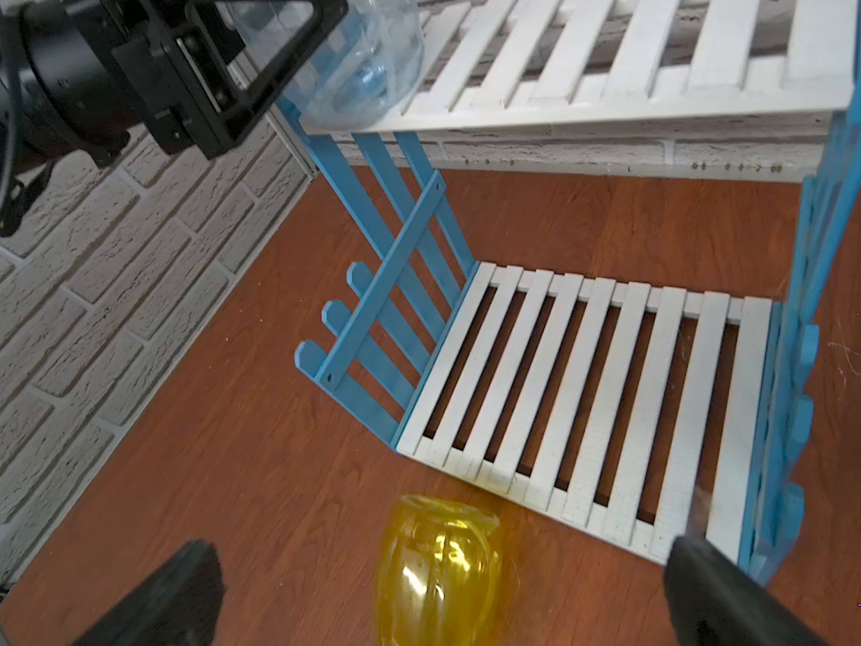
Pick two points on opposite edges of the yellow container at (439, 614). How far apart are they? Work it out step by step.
Real span ≈ 8.3 cm
Opposite edges: (374, 605), (495, 620)
Span in the image = √((495 − 374)² + (620 − 605)²) = 122 px
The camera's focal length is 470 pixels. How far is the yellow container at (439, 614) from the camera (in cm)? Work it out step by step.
Distance from the camera = focal length × real span / span in the image = 470 × 8.3 / 122 = 32.0 cm
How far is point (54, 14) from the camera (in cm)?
20.6
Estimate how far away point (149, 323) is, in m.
0.701
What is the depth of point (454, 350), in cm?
47.5
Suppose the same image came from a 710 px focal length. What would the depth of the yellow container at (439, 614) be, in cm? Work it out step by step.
Distance from the camera = focal length × real span / span in the image = 710 × 8.3 / 122 = 48.3 cm
